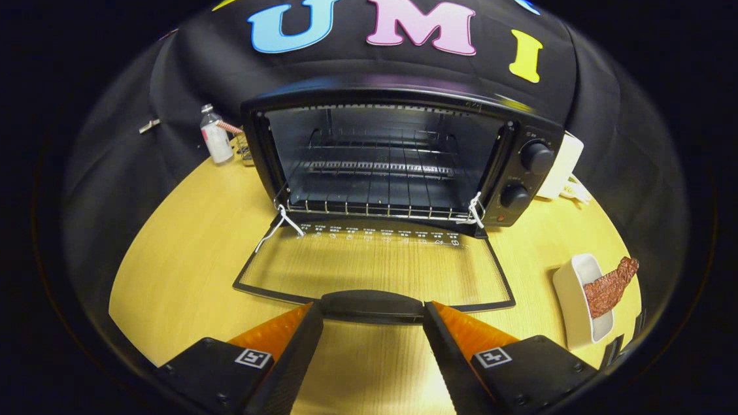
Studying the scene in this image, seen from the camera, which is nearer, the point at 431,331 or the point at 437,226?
the point at 431,331

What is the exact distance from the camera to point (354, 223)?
294 millimetres

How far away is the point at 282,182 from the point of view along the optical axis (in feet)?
0.834

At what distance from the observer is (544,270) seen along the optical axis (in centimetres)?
21.6

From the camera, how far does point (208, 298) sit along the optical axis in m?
0.214

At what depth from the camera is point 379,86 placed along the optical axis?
6.03 inches

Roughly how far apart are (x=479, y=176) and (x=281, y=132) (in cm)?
23.6

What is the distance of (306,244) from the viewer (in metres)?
0.279

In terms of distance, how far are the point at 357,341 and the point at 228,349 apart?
0.525 ft

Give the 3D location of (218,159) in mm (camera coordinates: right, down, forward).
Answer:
(-375, -144, 425)

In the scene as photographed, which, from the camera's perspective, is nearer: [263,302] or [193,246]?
[263,302]

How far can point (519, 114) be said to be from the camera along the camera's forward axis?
145mm

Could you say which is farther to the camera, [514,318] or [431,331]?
[514,318]

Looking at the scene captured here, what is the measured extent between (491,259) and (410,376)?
196 mm

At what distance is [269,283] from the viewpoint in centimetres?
23.3

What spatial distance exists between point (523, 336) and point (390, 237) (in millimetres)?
236

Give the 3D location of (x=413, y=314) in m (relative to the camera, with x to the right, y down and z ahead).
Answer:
(0.032, 0.088, 0.135)
